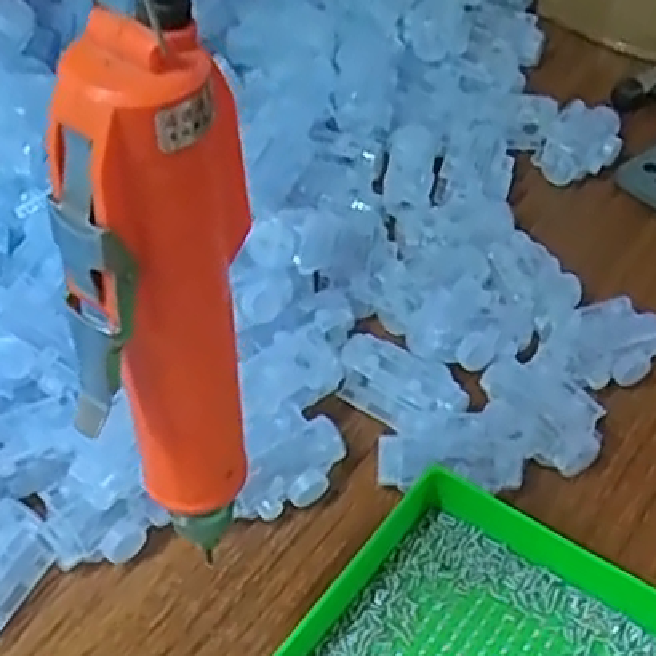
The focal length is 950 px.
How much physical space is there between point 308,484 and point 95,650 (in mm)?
118

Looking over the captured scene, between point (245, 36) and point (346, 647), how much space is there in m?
0.40

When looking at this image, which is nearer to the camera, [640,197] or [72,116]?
[72,116]

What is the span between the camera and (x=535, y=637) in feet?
1.28

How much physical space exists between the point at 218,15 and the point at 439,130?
0.16 m

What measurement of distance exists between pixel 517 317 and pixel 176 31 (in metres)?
0.33

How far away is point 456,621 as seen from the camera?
1.303 ft

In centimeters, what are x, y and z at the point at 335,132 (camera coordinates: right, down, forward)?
(0.5, -12.2, 60.5)

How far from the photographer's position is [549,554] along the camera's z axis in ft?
1.33

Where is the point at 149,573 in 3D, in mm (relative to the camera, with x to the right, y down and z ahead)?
(-81, 111, 429)

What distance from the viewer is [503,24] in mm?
690

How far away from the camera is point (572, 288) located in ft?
1.73

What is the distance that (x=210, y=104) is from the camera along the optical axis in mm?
220

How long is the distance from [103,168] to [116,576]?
263 mm

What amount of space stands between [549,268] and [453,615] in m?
0.22

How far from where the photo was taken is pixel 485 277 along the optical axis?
52.9cm

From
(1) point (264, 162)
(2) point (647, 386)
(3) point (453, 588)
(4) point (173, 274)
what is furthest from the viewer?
(1) point (264, 162)

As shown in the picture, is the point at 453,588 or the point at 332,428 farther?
the point at 332,428

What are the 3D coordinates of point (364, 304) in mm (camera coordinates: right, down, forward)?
(20, -13, 526)

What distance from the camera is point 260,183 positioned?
1.831ft

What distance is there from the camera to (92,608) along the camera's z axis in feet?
1.37

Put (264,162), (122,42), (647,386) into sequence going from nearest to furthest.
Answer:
(122,42) → (647,386) → (264,162)

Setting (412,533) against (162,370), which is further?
(412,533)
